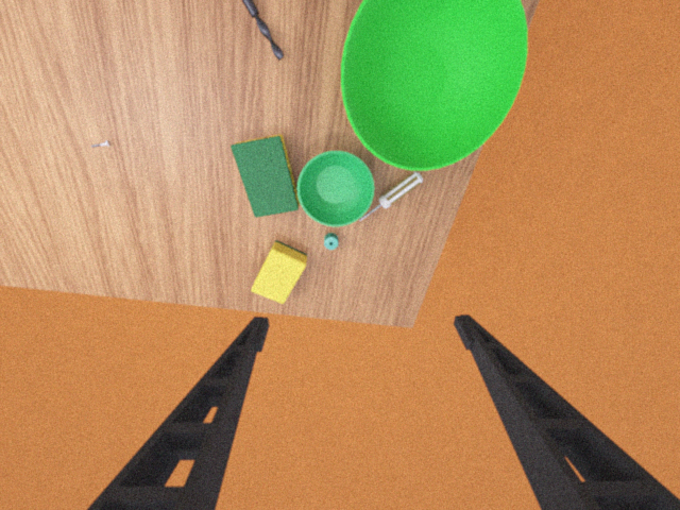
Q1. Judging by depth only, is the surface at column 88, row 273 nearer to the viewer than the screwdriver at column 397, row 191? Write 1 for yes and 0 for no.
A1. 0

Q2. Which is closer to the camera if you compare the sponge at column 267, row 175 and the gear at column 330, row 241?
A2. I'd say the sponge.

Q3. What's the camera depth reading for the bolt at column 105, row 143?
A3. About 36.2 cm from the camera.

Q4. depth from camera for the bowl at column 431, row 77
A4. I'd estimate 34.0 cm.

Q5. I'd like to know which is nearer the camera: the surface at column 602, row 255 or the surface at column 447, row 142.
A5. I'd say the surface at column 447, row 142.

